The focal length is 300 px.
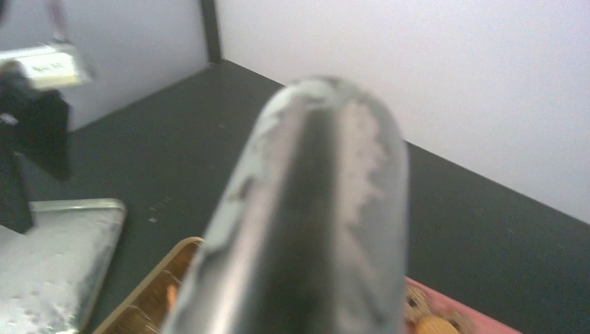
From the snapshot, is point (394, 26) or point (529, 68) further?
point (394, 26)

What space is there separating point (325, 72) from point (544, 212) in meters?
0.448

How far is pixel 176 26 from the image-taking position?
2.293 feet

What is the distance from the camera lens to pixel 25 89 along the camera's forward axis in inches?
9.62

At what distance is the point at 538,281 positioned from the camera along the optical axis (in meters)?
0.382

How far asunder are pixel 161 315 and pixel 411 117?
0.501 metres

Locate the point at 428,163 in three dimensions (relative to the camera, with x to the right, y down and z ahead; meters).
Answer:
(0.243, -0.007, 0.530)

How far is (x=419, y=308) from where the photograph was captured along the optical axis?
334 mm

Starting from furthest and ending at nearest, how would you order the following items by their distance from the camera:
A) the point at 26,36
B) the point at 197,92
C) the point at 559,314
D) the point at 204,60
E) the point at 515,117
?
the point at 204,60 → the point at 197,92 → the point at 26,36 → the point at 515,117 → the point at 559,314

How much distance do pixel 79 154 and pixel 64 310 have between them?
0.912ft

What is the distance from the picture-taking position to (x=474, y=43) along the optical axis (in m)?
0.432

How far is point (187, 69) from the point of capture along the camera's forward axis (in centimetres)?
77.6

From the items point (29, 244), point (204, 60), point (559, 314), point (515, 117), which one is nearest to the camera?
point (559, 314)

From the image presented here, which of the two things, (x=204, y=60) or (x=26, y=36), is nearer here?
(x=26, y=36)

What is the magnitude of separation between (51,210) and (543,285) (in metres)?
0.668

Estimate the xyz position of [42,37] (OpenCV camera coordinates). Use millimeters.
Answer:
(-430, -225, 513)

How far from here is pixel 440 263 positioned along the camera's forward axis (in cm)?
39.4

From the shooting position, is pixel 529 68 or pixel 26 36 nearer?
pixel 529 68

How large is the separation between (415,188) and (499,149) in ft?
0.507

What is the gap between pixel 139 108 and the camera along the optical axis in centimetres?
61.1

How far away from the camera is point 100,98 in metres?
0.635

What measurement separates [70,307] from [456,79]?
1.981 ft

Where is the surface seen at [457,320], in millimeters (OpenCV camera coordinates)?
(185, 170, 332)
